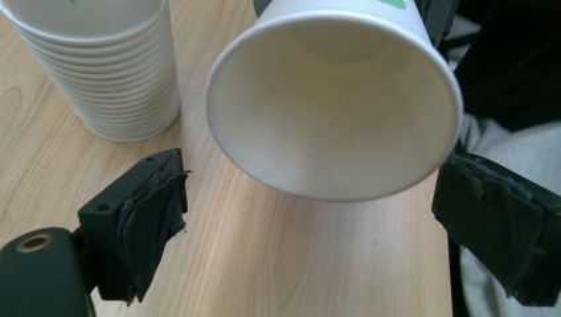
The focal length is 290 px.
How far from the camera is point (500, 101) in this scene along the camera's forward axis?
31.5cm

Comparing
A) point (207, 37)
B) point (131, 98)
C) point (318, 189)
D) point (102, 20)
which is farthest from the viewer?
point (207, 37)

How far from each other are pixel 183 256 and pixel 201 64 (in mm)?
162

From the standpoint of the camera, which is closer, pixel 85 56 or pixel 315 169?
pixel 315 169

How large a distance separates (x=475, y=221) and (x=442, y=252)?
18.4 cm

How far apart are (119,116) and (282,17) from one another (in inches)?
6.14

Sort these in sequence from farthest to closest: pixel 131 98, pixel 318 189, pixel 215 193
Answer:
pixel 215 193 → pixel 131 98 → pixel 318 189

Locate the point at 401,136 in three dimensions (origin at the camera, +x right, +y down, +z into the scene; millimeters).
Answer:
(40, -7, 96)

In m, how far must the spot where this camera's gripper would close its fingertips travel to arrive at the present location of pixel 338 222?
0.118

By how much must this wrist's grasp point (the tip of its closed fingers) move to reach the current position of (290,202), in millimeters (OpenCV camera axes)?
(-2, 26, 103)

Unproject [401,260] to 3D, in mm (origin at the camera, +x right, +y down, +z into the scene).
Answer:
(92, 78, 217)

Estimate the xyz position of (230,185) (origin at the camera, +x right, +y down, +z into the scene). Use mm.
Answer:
(-36, 20, 211)

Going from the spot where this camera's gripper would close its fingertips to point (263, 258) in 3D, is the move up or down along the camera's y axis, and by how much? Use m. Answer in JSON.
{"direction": "down", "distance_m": 0.060}

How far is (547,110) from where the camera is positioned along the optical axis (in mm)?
293

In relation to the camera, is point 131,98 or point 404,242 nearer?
point 131,98

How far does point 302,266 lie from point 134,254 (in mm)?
149

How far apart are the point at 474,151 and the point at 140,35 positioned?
1.009 feet

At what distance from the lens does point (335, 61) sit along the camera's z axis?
12.1 cm

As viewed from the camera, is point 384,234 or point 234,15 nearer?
point 384,234

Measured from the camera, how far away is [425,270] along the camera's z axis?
21.8cm

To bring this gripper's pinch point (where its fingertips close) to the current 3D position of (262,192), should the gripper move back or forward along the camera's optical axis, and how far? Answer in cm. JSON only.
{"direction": "forward", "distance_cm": 10.1}

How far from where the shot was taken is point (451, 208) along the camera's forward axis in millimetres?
80

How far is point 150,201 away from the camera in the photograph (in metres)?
0.073

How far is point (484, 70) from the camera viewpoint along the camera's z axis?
32.3 cm

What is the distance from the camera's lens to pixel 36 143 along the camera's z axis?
7.61 inches

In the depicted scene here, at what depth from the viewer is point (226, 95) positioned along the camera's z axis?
87mm

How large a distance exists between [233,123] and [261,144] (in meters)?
0.014
